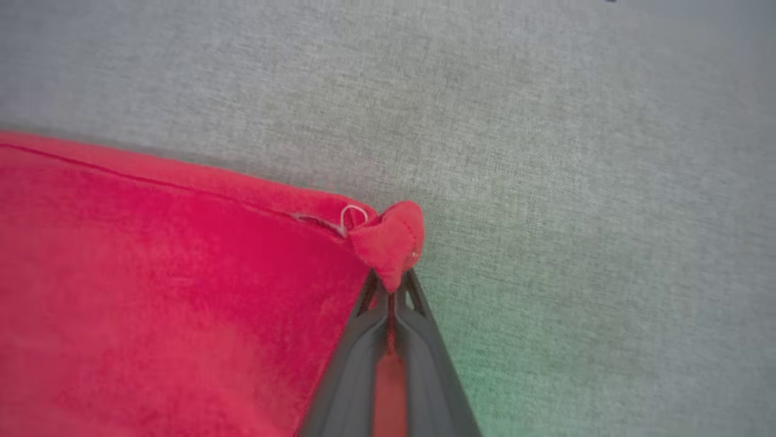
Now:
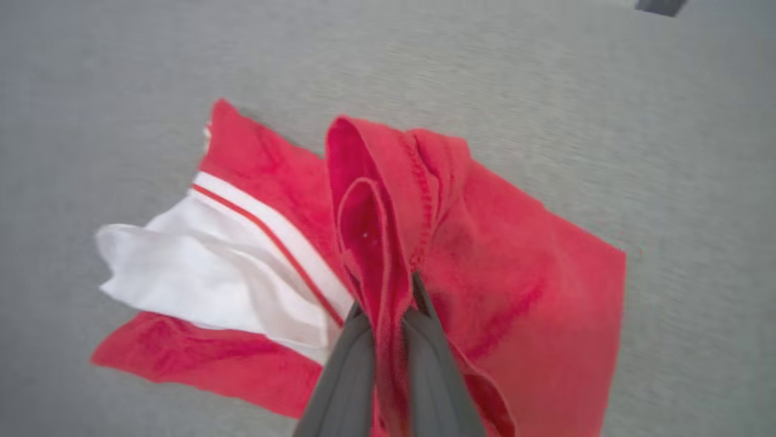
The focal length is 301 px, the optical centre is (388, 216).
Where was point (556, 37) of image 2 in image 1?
[464, 99]
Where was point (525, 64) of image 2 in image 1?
[405, 169]
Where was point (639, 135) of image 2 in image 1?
[586, 306]
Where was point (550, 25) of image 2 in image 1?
[455, 73]
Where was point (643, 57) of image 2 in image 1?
[605, 136]
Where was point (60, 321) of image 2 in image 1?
out of view
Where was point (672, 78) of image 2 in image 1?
[646, 176]
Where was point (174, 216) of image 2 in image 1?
out of view
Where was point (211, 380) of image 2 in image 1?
out of view
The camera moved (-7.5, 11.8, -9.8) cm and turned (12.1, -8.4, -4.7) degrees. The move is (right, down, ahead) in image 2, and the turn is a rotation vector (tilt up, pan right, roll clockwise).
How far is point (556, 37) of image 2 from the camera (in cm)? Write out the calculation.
In image 1: (464, 99)
Lens distortion: small
With the camera's turn undone = (464, 99) rotated by (-12.1, 8.4, 4.7) degrees = (514, 172)
Parallax in y = 172 − 37 = 135 px
Pixels from centre = 172 − 216 = -44 px
Depth = (focal length × move down − pixels from centre × move ahead) / parallax = (301 × 11.8 − (-44) × (-9.8)) / 135 = (3551.8 − 431.2) / 135 = 3120.6 / 135 = 23.1 cm
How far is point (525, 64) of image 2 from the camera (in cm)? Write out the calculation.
In image 1: (405, 169)
Lens distortion: small
With the camera's turn undone = (405, 169) rotated by (-12.1, 8.4, 4.7) degrees = (451, 236)
Parallax in y = 236 − 64 = 172 px
Pixels from centre = 236 − 216 = 20 px
Depth = (focal length × move down − pixels from centre × move ahead) / parallax = (301 × 11.8 − 20 × (-9.8)) / 172 = (3551.8 − (-196)) / 172 = 3747.8 / 172 = 21.8 cm
